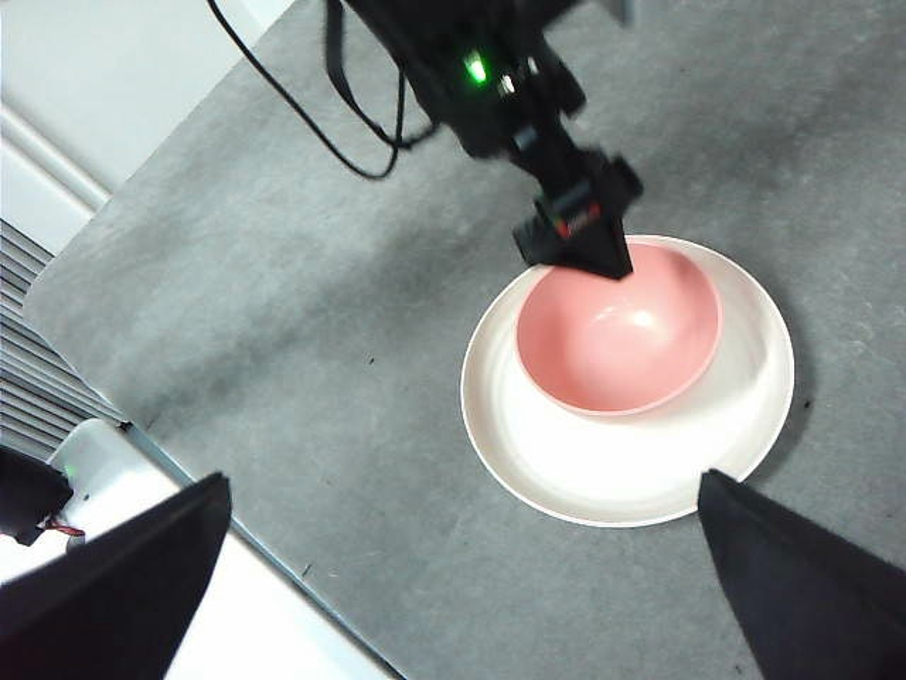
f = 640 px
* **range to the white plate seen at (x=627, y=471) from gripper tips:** 11.1 inches
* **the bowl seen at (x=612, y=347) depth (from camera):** 16.7 inches
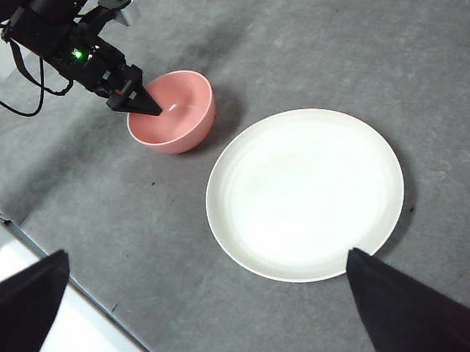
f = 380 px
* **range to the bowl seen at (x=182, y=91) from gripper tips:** 16.9 inches
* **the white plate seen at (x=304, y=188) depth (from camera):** 16.3 inches
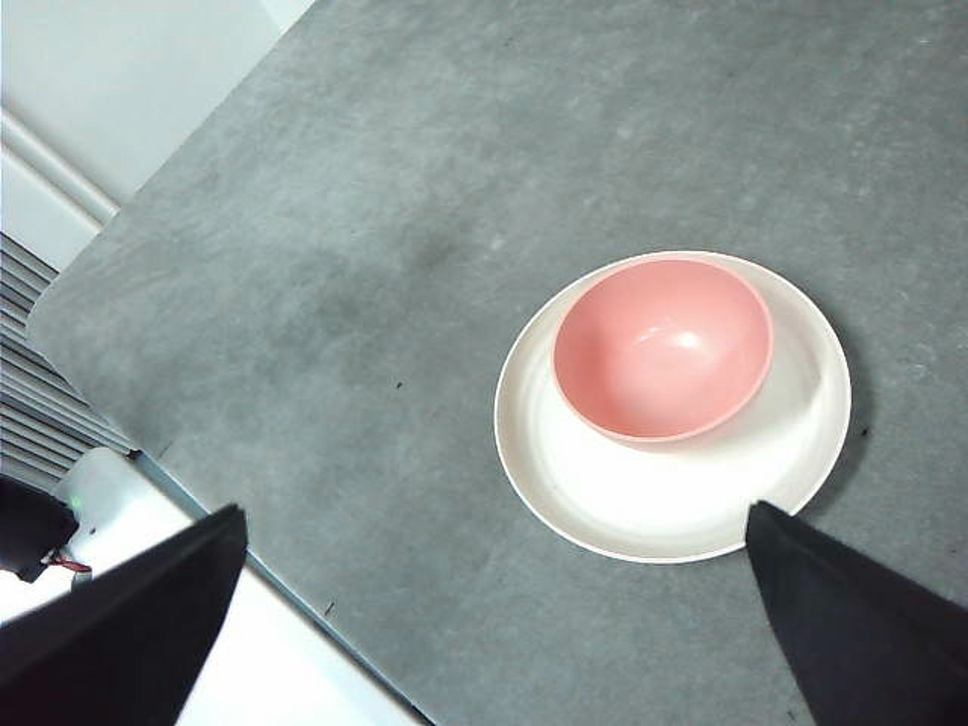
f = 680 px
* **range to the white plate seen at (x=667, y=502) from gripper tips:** 11.1 inches
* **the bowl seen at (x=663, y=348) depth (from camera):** 17.0 inches
